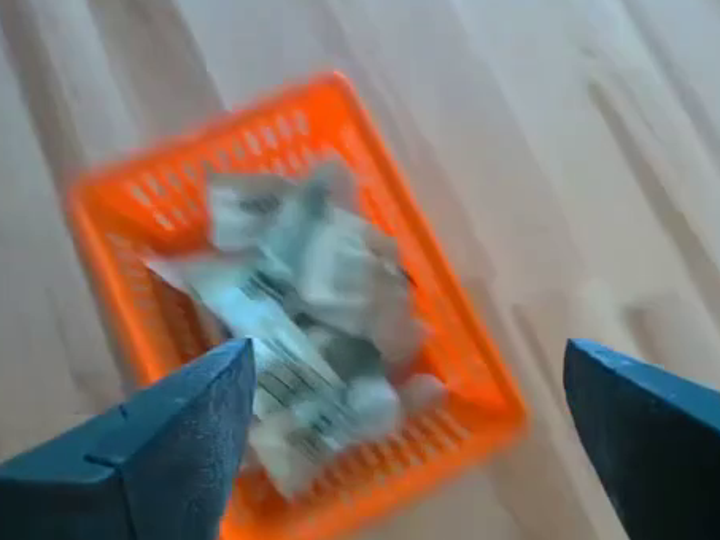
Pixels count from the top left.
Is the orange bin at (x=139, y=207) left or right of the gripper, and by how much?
Left 0.10 meters.
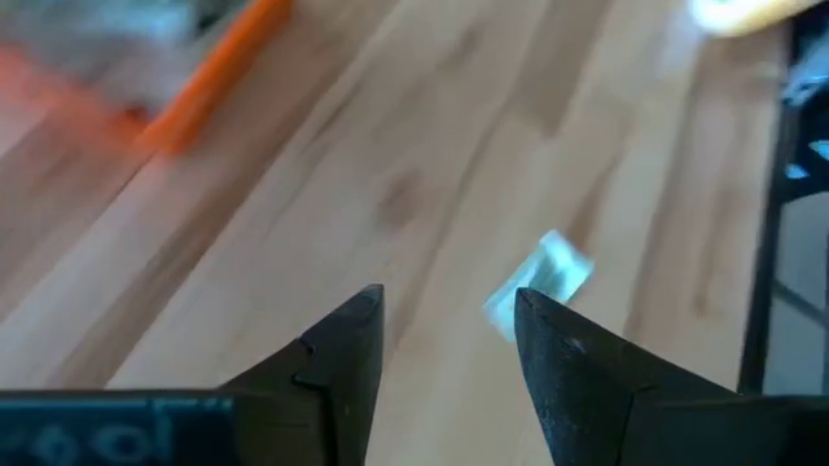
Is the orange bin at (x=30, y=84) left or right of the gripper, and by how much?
Left 0.18 meters.
